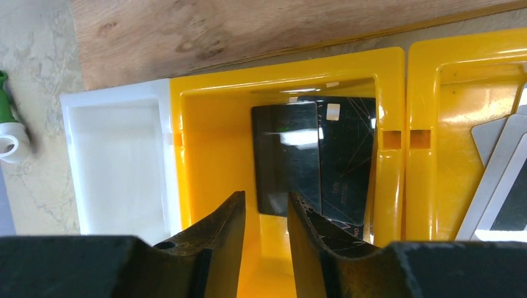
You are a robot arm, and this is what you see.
**Question:** I'm aiming for the card near (514,128): left or right from here?
**Answer:** right

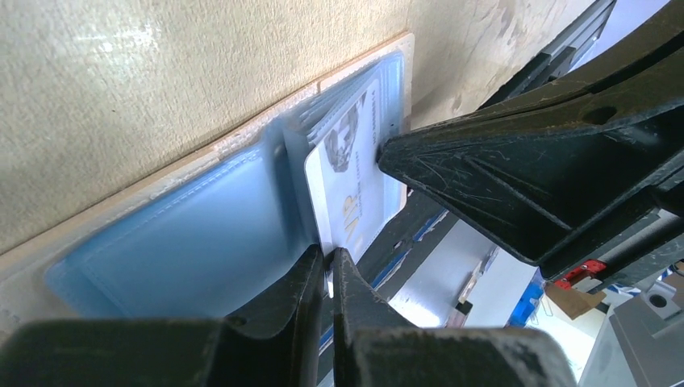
**Question:** I'm aiming for the white credit card near (352,191): left or right from here?
**Answer:** right

